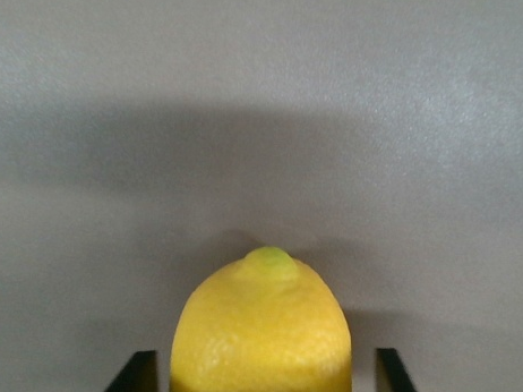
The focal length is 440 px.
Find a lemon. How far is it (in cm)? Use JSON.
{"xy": [260, 388], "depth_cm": 11.9}
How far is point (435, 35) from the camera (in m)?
0.157
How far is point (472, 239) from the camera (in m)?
0.169
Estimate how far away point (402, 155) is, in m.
0.164
